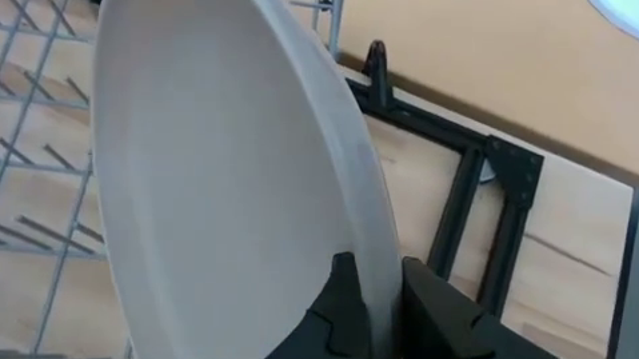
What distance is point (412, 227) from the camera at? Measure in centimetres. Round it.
about 40cm

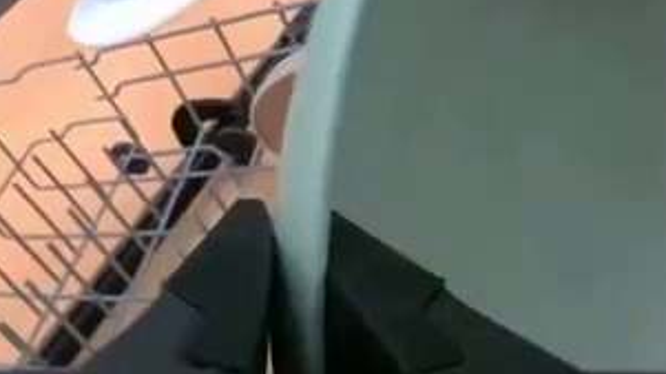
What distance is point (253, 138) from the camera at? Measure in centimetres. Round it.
about 67cm

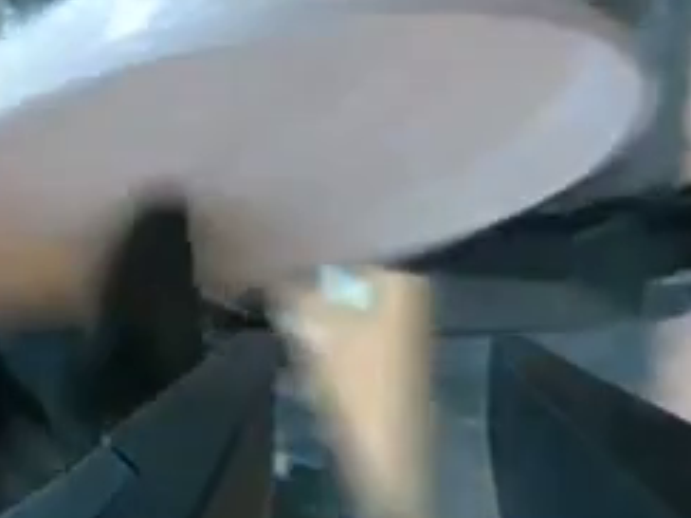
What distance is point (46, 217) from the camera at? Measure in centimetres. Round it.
about 26cm

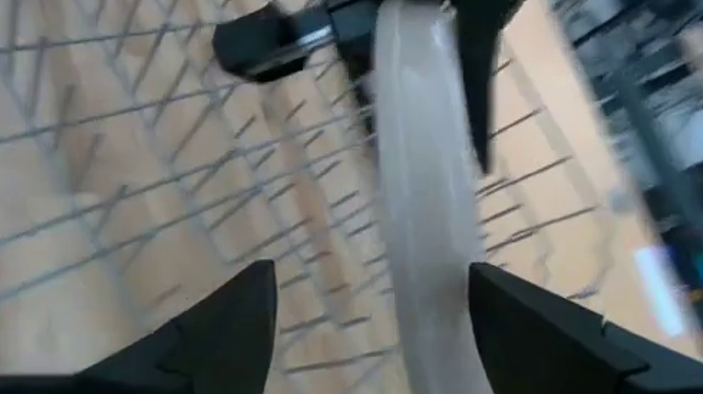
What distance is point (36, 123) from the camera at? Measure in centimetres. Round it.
about 36cm

